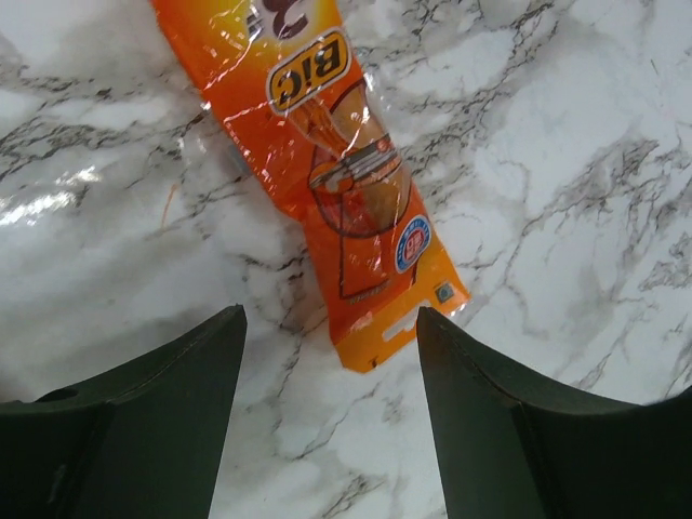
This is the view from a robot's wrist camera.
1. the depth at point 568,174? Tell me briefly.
Roughly 25.0 cm.
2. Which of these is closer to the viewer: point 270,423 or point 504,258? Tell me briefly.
Point 270,423 is nearer.
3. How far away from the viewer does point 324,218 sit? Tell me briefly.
That's 15.8 cm.
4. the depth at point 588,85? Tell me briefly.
Depth: 24.8 cm.
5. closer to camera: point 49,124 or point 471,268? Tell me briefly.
Point 49,124.
